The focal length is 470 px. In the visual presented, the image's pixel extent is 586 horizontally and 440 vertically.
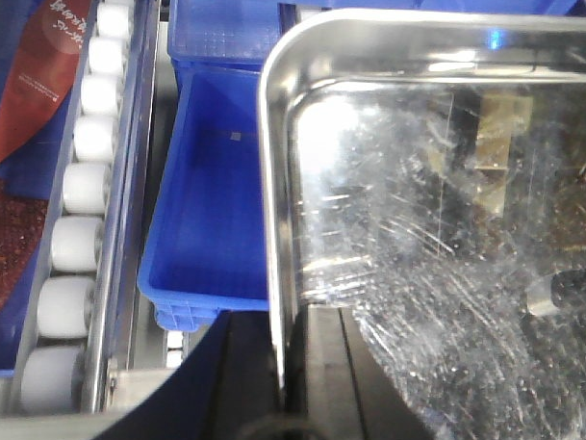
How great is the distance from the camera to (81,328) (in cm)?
23.7

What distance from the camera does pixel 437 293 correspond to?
0.161 m

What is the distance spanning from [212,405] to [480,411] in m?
0.112

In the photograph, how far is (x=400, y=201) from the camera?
0.537 ft

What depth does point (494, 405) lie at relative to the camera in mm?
162

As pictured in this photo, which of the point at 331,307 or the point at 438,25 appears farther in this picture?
the point at 438,25

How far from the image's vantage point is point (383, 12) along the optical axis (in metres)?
0.173

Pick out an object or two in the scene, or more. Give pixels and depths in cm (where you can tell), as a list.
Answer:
- blue bin (212,213): 82.3 cm
- red packet (38,78)
- silver tray (432,213): 16.8 cm

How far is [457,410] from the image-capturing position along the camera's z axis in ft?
0.513

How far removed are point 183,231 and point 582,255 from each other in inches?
26.64

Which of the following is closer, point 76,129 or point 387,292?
point 387,292

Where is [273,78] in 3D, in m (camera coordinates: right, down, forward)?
(-0.007, -0.052, 0.173)

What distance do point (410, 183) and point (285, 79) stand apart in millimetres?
61

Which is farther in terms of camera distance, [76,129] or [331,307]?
[76,129]

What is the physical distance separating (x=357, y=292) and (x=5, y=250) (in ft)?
1.877

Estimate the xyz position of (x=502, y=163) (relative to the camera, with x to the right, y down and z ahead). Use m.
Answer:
(0.079, -0.022, 0.182)

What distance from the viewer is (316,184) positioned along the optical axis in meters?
0.156

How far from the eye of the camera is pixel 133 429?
0.072m
